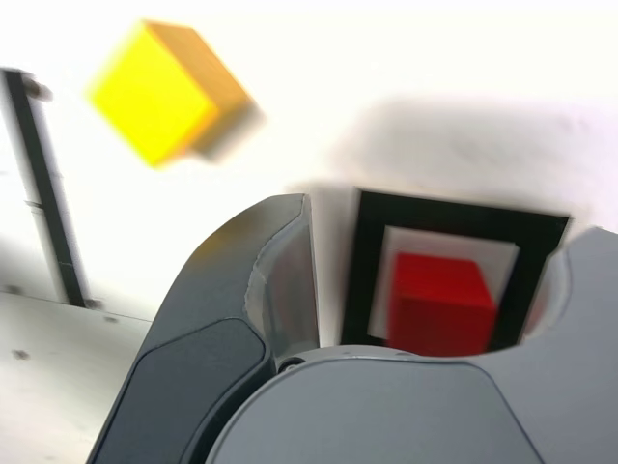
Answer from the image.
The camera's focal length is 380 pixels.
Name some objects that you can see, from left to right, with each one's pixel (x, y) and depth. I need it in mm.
black metal bar: [38, 162]; 213 mm
yellow cube: [167, 93]; 138 mm
red cube: [439, 306]; 159 mm
black square frame: [536, 236]; 176 mm

